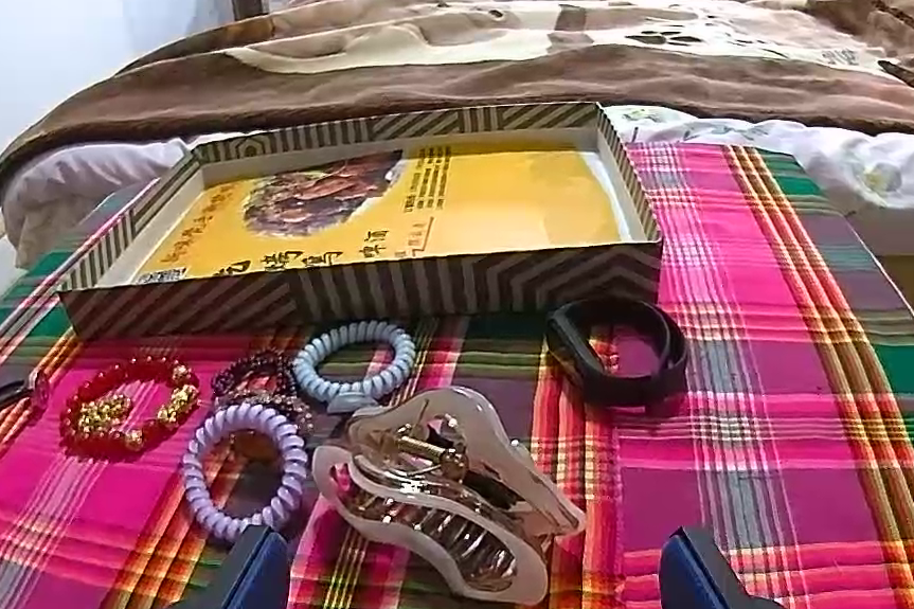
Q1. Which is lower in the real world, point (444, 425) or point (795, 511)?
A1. Point (795, 511)

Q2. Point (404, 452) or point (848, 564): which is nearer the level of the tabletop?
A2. Point (848, 564)

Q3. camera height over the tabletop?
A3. 17.9 cm

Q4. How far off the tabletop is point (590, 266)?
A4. 2.4 cm

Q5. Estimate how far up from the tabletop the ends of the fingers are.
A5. 6.9 cm

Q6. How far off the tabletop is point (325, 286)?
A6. 2.2 cm

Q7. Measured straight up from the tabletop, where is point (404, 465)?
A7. 3.6 cm

